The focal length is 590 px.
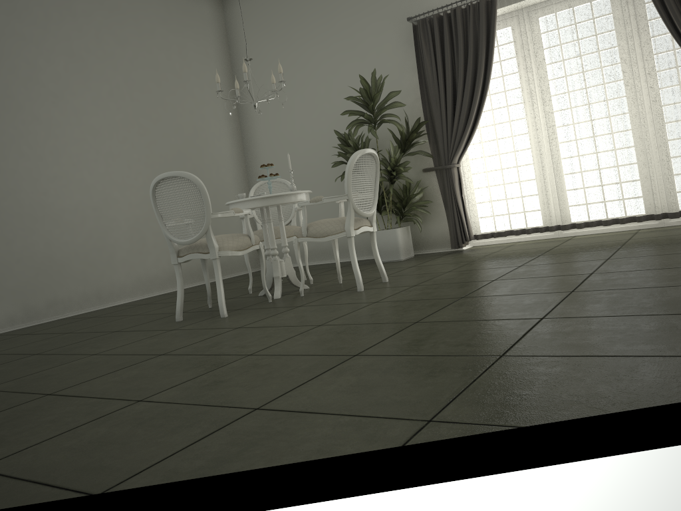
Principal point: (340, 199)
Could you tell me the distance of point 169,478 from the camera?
1449 mm

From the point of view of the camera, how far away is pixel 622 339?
2069mm

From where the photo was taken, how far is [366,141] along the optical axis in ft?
20.9

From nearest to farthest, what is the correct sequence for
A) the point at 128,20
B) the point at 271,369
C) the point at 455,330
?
the point at 271,369 → the point at 455,330 → the point at 128,20

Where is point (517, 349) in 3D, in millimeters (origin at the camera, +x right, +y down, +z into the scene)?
(642, 544, 2135)

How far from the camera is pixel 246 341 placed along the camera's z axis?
10.1ft

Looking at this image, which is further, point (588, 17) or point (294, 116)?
point (294, 116)

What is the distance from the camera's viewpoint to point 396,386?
1918mm

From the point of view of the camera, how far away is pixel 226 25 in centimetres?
832

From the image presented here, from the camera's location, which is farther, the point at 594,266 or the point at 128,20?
the point at 128,20

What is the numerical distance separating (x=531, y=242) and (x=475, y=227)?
60 cm

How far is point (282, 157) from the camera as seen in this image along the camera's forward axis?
7.91m

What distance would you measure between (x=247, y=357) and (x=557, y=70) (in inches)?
180

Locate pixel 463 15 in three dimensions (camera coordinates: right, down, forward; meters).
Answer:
(1.31, -1.97, 6.28)

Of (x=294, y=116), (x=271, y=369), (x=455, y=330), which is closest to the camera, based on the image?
(x=271, y=369)

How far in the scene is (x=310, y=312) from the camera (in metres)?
3.74

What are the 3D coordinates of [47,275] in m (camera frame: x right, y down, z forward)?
(-2.83, 0.73, 5.67)

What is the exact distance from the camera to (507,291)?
3417 mm

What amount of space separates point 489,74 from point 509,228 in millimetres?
1635

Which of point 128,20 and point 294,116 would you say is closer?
point 128,20

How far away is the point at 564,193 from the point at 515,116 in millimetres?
953

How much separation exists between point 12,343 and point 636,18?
6.04 m

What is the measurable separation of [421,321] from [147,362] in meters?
1.37
